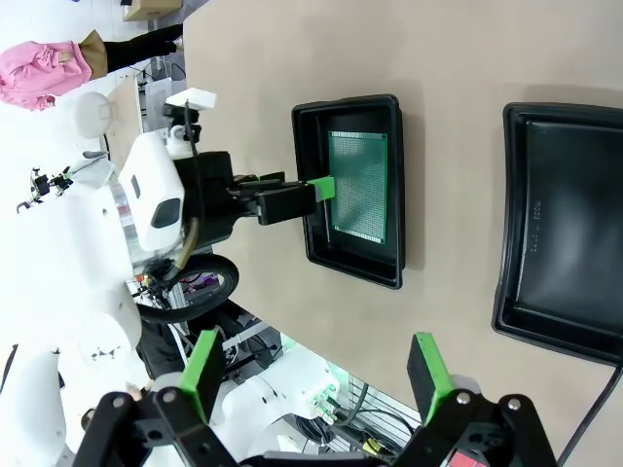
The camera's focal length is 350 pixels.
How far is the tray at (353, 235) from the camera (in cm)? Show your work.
True size: about 19.0 cm
Opposite edges: (345, 100), (361, 278)
Size in pixels = sqrt((361 - 345)^2 + (278 - 100)^2) = 179 px
Distance from the camera = focal length * true size / size in pixels = 350 * 19.0 / 179 = 37.2 cm
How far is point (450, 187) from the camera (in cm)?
29.9
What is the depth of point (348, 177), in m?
0.39
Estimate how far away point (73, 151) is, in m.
2.30
